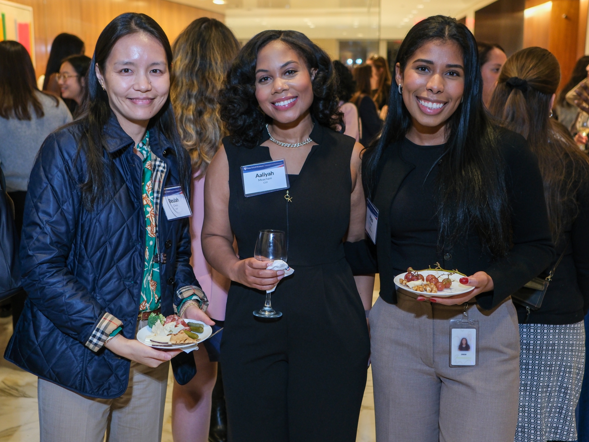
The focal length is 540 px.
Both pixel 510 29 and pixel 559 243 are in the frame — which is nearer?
pixel 559 243

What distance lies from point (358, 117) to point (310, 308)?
4.33m

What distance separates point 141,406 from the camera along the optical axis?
1844mm

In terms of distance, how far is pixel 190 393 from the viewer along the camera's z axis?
8.03ft

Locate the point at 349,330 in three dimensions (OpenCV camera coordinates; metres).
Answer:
(0.19, 0.37, 1.86)

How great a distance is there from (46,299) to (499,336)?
4.51 ft

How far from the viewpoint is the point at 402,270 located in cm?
183

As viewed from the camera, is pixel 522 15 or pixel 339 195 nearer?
pixel 339 195

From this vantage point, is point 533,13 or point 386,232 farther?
point 533,13

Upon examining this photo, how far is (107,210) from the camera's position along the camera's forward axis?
1607mm

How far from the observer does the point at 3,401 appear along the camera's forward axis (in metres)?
3.33

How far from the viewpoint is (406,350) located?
1.78 metres

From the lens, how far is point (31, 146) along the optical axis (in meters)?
3.81

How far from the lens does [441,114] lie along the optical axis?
1.80 meters

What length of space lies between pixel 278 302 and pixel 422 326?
48 cm

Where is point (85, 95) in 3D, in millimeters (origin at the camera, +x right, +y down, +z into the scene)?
(-679, -407, 1754)

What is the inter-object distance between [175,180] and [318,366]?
808 millimetres

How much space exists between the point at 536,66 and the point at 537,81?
72 mm

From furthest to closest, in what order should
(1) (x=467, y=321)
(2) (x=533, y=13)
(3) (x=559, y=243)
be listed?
1. (2) (x=533, y=13)
2. (3) (x=559, y=243)
3. (1) (x=467, y=321)

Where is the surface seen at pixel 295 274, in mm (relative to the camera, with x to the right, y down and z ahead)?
(3, 185, 1871)

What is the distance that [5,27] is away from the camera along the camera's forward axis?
22.0 feet

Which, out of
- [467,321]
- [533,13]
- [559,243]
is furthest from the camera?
[533,13]

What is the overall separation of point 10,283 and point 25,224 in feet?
0.63
